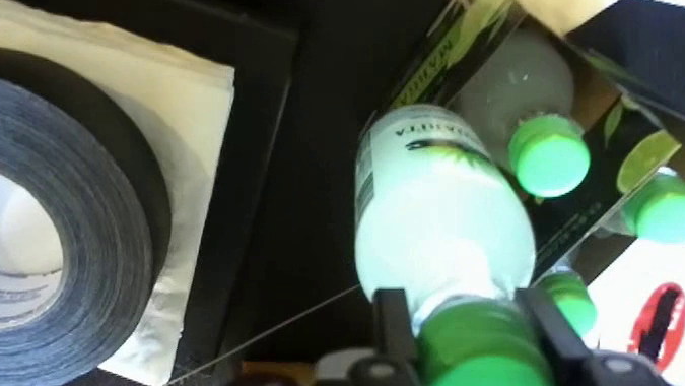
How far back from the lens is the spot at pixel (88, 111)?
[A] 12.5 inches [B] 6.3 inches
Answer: A
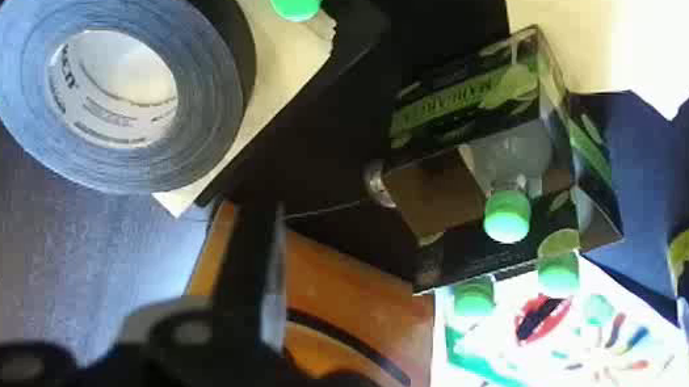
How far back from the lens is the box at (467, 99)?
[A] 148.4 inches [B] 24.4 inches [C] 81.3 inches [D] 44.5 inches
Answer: B
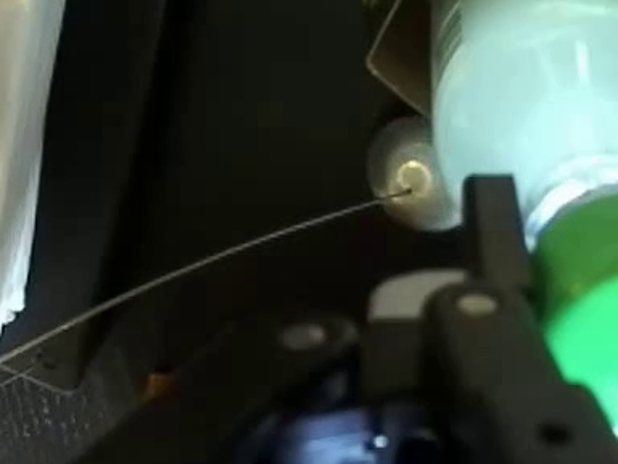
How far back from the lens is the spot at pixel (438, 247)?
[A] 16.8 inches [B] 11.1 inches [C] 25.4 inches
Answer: A
